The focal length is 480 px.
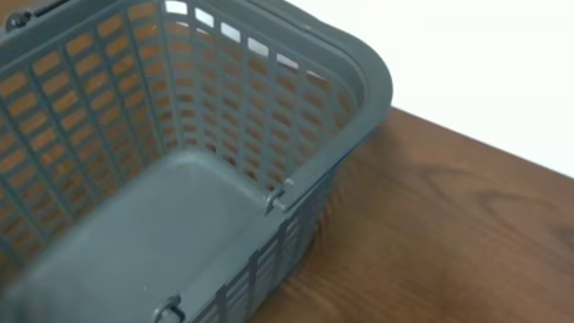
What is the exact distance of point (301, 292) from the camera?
1.837 feet

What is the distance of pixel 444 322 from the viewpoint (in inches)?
21.39

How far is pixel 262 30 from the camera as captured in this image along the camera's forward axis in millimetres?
447

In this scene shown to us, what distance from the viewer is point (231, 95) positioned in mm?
534

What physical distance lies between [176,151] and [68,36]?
0.725 feet

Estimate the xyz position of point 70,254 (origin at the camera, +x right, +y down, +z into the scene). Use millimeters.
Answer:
(-250, 107, 546)

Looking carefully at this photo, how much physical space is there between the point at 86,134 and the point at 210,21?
176mm

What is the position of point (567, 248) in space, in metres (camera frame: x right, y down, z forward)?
(0.363, 0.112, 0.612)

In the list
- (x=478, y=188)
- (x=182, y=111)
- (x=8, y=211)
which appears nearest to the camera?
(x=8, y=211)

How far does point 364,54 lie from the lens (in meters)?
0.401

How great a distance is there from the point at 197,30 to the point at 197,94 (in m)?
0.086

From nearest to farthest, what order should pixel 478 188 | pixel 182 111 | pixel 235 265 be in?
pixel 235 265 → pixel 182 111 → pixel 478 188

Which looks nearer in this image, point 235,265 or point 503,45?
point 235,265

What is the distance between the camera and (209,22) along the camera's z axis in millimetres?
500

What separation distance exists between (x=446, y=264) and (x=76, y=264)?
1.453 feet

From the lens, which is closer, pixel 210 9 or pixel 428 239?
pixel 210 9

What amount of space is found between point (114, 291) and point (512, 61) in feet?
1.835

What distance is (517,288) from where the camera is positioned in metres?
0.574

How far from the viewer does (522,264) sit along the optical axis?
23.44 inches

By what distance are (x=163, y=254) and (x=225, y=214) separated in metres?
0.090

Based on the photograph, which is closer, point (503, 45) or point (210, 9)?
point (210, 9)

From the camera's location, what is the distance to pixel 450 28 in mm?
634

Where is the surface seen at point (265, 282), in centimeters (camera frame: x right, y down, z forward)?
(-2.0, 11.3, 44.2)
